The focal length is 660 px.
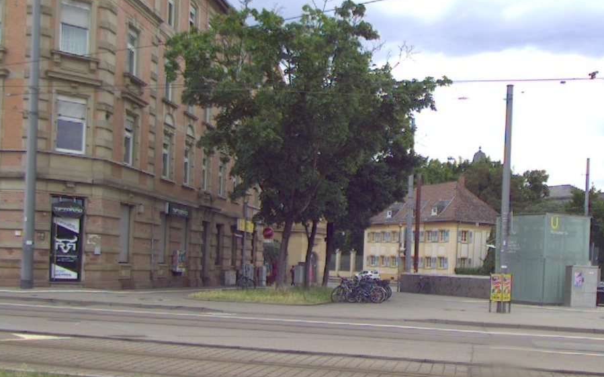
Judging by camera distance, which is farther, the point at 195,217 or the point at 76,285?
the point at 195,217

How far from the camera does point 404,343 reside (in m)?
11.0

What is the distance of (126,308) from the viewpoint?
1687 centimetres

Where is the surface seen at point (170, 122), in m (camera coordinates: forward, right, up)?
(33.17, -6.35, 3.02)

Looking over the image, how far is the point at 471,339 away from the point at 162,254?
2228 cm

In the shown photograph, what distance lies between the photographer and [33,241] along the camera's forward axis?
80.7ft

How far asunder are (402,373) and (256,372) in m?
1.82

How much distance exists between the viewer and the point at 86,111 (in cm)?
2604

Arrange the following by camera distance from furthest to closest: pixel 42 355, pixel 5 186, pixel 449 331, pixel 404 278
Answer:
pixel 404 278
pixel 5 186
pixel 449 331
pixel 42 355

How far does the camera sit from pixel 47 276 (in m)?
24.7

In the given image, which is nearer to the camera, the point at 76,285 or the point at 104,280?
the point at 76,285

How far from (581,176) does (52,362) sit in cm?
6519

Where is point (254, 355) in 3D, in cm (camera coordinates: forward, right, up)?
(930, -67, -229)

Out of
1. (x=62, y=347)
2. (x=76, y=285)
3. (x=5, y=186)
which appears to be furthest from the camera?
(x=5, y=186)

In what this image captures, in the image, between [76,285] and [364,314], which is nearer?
[364,314]

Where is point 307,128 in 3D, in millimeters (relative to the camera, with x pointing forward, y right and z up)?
(27721, 242, 2339)

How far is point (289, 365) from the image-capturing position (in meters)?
8.34

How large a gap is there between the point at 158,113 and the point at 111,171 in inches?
220

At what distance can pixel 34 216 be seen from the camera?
81.2 feet

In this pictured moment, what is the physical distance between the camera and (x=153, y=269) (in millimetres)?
31463

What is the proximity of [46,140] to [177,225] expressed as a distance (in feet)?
34.1

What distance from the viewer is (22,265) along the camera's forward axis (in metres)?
23.5

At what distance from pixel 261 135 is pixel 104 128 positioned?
7227mm
